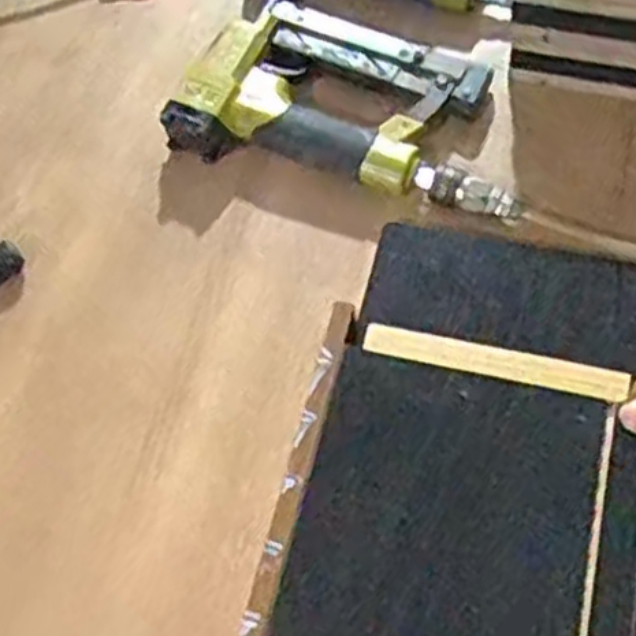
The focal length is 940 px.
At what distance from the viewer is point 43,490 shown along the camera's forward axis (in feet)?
1.872

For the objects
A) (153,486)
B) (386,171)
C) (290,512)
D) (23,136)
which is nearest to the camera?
(290,512)

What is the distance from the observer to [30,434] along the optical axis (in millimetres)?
586

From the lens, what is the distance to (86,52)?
0.721 meters

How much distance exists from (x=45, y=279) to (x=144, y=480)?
0.155 meters

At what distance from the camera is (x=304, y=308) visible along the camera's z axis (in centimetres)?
60.1

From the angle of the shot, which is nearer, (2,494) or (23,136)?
(2,494)

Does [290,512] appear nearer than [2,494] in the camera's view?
Yes

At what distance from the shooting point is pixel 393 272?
59.5 cm

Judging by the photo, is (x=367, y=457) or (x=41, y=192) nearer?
(x=367, y=457)

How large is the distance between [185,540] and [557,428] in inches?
8.59

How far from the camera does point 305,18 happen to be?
2.222 feet

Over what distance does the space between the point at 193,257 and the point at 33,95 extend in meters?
0.198

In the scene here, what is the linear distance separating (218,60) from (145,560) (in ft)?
1.107

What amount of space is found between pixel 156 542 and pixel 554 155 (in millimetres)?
359

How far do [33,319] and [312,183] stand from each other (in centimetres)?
20.4

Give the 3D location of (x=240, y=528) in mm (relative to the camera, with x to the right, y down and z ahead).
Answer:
(-44, 118, 539)

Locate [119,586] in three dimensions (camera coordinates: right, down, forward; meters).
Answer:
(-0.111, 0.150, 0.539)

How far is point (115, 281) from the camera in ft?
2.041

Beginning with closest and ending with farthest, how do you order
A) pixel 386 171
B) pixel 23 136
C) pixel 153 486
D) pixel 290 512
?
1. pixel 290 512
2. pixel 153 486
3. pixel 386 171
4. pixel 23 136

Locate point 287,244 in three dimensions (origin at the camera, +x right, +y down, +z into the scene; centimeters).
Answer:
(-2.0, -5.0, 62.6)

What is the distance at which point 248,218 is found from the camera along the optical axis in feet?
2.090

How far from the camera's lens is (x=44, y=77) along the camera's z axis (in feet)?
2.337
